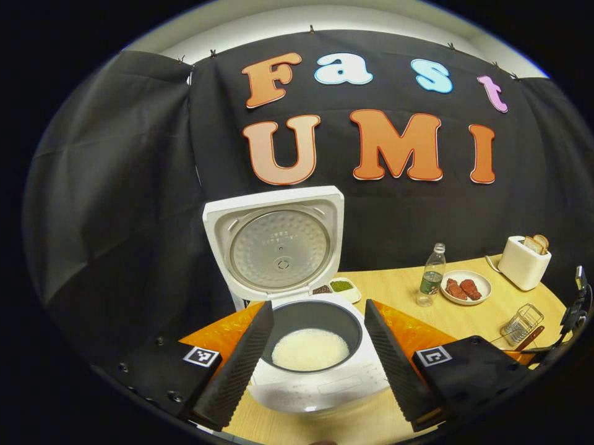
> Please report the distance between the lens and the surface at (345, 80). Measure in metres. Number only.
0.586
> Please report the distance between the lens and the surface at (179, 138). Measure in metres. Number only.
0.780
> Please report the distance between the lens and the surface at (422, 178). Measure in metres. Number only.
0.624
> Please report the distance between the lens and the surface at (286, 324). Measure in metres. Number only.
0.419
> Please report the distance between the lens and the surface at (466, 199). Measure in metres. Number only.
0.568
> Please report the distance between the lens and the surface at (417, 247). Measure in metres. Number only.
0.718
